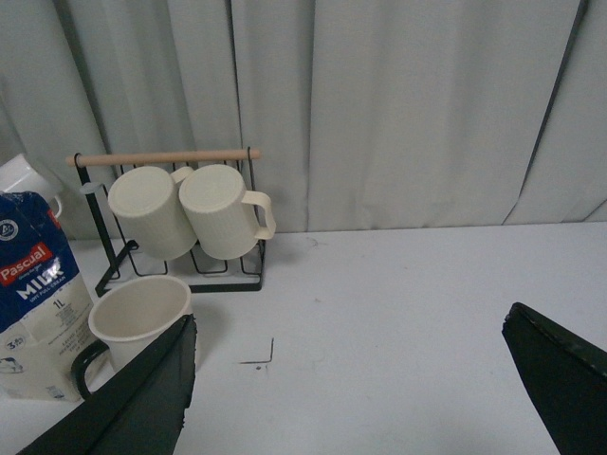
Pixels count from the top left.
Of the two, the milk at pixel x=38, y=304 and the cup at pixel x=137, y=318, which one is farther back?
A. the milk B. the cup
B.
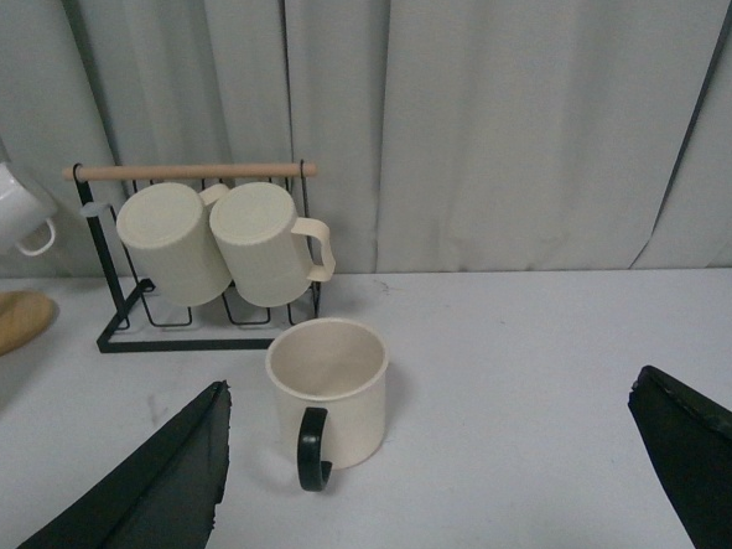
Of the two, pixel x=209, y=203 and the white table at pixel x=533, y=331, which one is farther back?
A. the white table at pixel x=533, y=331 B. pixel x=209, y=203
A.
